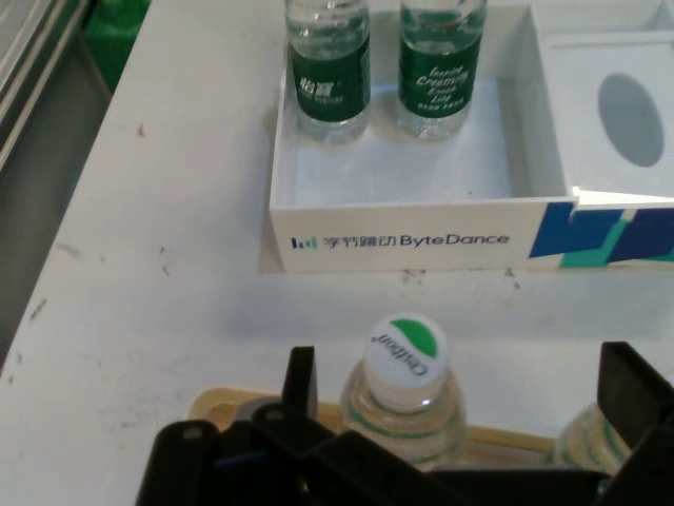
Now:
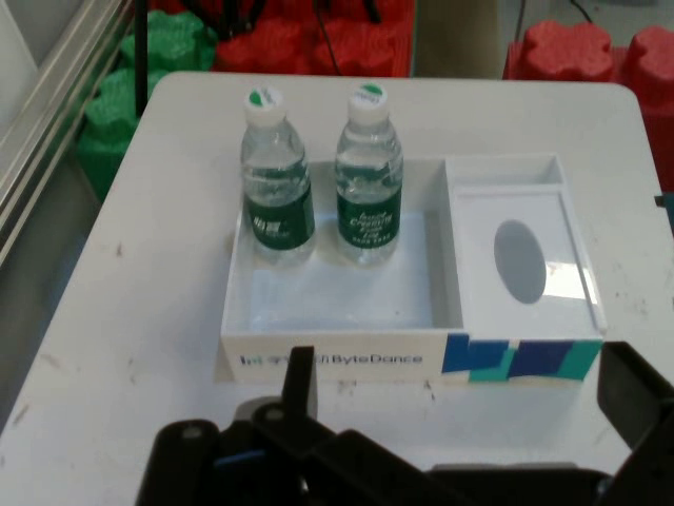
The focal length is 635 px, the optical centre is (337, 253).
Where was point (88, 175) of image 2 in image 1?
[99, 64]
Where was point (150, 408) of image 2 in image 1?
[186, 301]
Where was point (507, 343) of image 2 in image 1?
[619, 213]
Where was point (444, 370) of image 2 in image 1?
[533, 254]
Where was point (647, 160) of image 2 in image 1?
out of view
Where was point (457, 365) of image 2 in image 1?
[549, 247]
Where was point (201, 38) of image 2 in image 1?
out of view
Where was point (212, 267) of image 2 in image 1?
[248, 147]
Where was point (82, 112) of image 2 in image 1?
out of view
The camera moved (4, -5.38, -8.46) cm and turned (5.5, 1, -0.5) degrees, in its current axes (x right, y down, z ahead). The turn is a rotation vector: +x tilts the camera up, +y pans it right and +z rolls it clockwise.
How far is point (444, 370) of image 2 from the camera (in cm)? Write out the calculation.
Same point in image 1: (533, 254)
Lens distortion: small
Without the rotation = (533, 254) rotated by (-5.5, -1, 0.5) degrees = (522, 317)
Parallax in x = 522 − 444 = 78 px
Pixels from centre = 522 − 337 = 185 px
Depth = (focal length × move right − pixels from centre × move ahead) ÷ parallax = (635 × 4 − 185 × (-8.46)) ÷ 78 = (2540 − (-1565.1)) ÷ 78 = 4105.1 ÷ 78 = 52.6 cm
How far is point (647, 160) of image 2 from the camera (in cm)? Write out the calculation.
Same point in image 1: out of view, so can't triangulate
Depth by eye ≈ 70.3 cm
